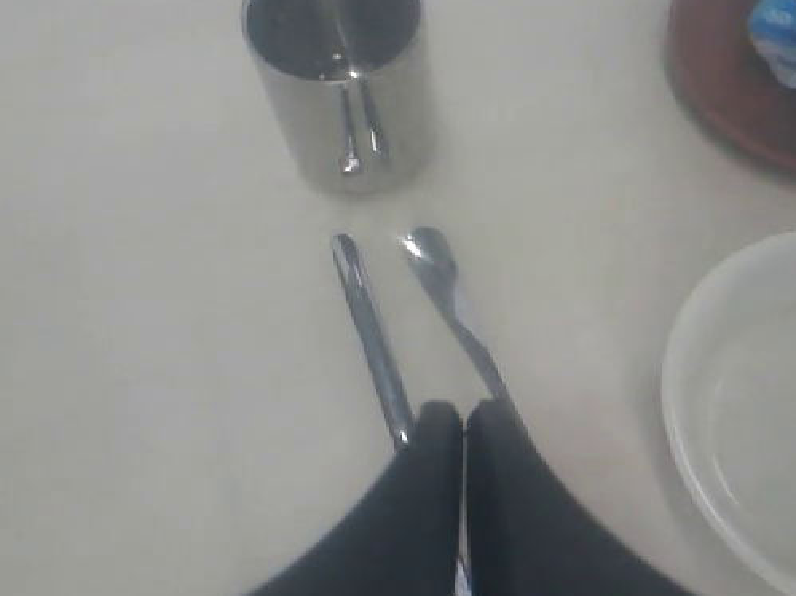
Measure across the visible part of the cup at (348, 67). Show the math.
Real size ~ 6.2 cm
Edge pixels: (268, 98), (423, 39)
Apparent size = sqrt((423 - 268)**2 + (98 - 39)**2) = 166 px
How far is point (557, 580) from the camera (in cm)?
6.9
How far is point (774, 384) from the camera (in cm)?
30.0
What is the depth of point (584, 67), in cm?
39.2
